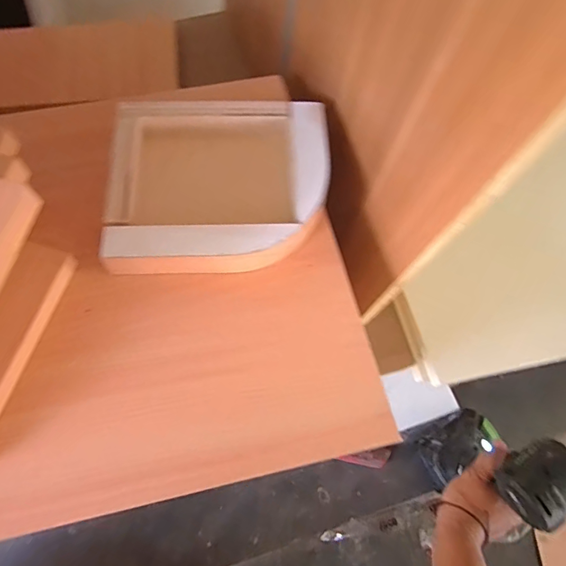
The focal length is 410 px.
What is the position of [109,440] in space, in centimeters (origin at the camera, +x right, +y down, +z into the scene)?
(-12.0, 10.8, 27.9)

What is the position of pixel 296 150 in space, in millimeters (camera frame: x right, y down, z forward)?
(10, -113, 344)

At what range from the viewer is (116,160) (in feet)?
1.050

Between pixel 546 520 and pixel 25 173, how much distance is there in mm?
559

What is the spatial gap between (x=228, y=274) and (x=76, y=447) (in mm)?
160

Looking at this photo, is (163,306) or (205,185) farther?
(205,185)

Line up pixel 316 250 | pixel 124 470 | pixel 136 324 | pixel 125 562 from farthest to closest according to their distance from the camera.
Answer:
pixel 125 562
pixel 316 250
pixel 136 324
pixel 124 470

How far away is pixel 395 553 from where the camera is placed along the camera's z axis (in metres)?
0.817

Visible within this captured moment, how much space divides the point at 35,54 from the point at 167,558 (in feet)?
2.481

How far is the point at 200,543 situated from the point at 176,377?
428 millimetres

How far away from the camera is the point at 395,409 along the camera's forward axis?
2.221ft

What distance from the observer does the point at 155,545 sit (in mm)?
589

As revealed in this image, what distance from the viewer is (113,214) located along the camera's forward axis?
0.303 meters

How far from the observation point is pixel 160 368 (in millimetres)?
298

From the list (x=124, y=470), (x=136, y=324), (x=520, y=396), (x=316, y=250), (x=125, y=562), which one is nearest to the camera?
(x=124, y=470)

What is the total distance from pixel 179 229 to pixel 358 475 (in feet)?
1.698

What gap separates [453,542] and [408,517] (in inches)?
16.15

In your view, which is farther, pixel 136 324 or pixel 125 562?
pixel 125 562

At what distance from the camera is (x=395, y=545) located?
822 mm

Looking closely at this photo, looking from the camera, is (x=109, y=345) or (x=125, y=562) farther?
(x=125, y=562)

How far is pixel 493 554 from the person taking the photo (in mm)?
827

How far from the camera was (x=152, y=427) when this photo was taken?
286 mm

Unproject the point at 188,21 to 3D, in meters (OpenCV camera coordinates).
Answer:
(-0.156, -0.429, 0.642)
